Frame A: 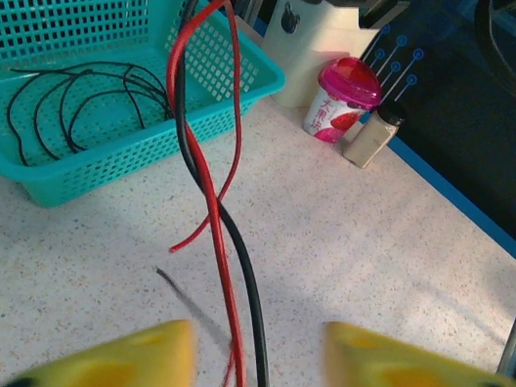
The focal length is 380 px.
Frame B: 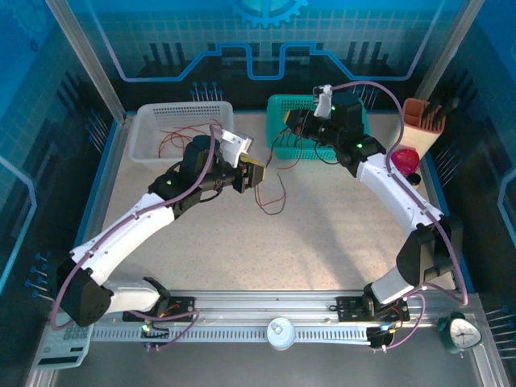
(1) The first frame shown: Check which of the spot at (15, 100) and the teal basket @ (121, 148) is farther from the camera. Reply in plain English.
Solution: The spot at (15, 100) is further.
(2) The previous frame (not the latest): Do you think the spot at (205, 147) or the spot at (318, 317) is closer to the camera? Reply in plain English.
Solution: The spot at (318, 317), it seems.
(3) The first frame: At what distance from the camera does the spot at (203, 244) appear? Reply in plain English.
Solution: Somewhere near 16.9 in.
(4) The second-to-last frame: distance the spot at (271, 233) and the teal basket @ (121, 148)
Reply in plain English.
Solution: Somewhere around 8.4 in.
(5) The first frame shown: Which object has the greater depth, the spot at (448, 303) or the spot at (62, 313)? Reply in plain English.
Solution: The spot at (448, 303), I'd say.
